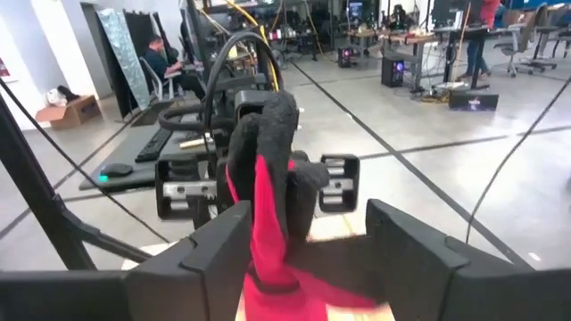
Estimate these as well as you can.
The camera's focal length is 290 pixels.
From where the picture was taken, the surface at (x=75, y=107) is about 486.9 centimetres away.
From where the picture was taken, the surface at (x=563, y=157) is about 259.3 centimetres away.
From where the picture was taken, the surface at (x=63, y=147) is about 406.5 centimetres away.
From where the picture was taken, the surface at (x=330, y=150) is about 323.7 centimetres away.
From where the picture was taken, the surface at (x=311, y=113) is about 434.2 centimetres away.
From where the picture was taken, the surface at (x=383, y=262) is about 9.2 centimetres away.
